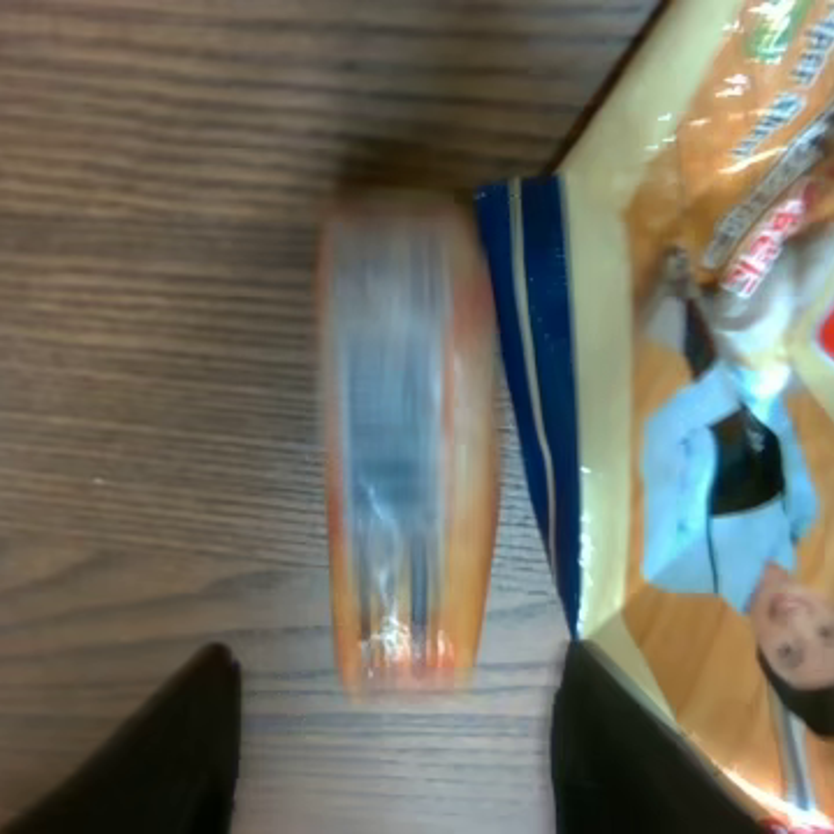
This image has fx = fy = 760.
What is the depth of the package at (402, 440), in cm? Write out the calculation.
True span ≈ 2.6 cm
Edges: (327, 443), (496, 438)
Span in pixels = √((496 − 327)² + (443 − 438)²) = 169 px
Distance from the camera = focal length × true span ÷ span in pixels = 760 × 2.6 ÷ 169 = 11.7 cm
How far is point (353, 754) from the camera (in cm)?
22.9
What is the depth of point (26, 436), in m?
0.193
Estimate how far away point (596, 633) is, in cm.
12.9
